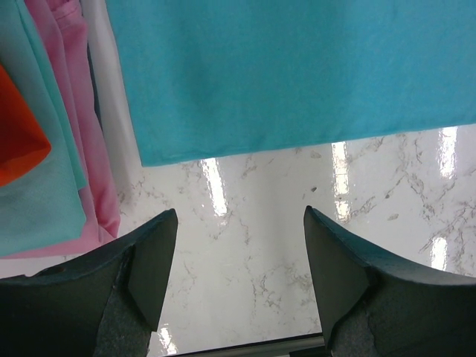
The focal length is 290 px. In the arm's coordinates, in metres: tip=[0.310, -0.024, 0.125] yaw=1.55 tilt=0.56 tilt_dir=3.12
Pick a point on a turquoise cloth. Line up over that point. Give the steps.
Turquoise cloth: at (227, 77)
Where the gripper would land: (240, 159)
Error right in the picture ≈ -0.010 m
Error up in the picture ≈ 0.069 m
Picture right, in the arm's axes = (cos(yaw), sin(yaw)) = (cos(1.55), sin(1.55)) = (0.021, 1.000)
Picture up, in the arm's axes = (-sin(yaw), cos(yaw)) = (-1.000, 0.021)
Move = error right * picture right + error up * picture up = -0.010 * (0.021, 1.000) + 0.069 * (-1.000, 0.021) = (-0.069, -0.009) m
Goal = tip + move = (0.310, -0.024) + (-0.069, -0.009) = (0.241, -0.033) m
Length of the move = sqrt((-0.069)^2 + (-0.009)^2) = 0.070 m
Lined up to begin with (within 0.02 m)? 0.070 >= 0.02, so no
